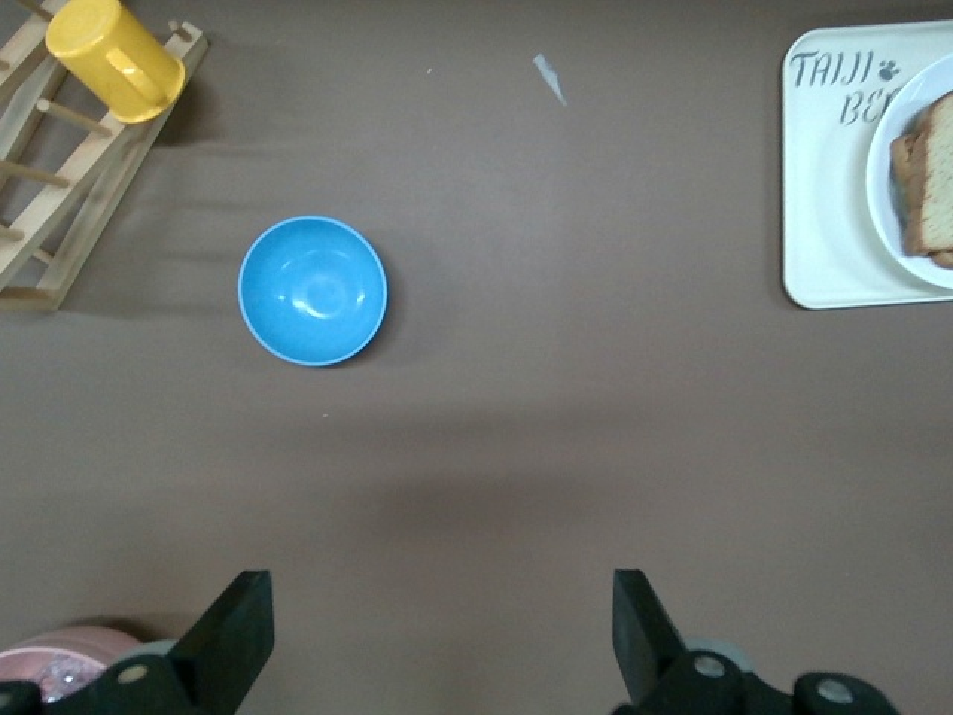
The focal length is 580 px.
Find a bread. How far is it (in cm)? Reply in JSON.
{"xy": [931, 194], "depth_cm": 51.5}
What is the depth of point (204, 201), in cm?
56.1
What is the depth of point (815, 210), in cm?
56.8
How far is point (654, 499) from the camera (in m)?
0.600
